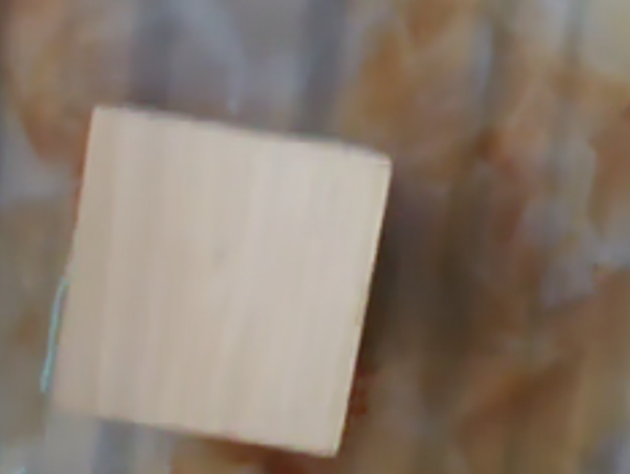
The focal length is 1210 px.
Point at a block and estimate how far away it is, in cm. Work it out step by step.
Position in the image: (230, 214)
Endpoints: (194, 431), (243, 130)
Size in the image = √((243 - 194)² + (431 - 130)²) = 305 px
Actual size ≈ 6.0 cm
Distance from the camera = focal length × actual size / size in the image = 1210 × 6.0 / 305 = 23.8 cm
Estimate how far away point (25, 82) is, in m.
0.29
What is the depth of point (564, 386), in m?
0.30
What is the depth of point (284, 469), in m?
0.30
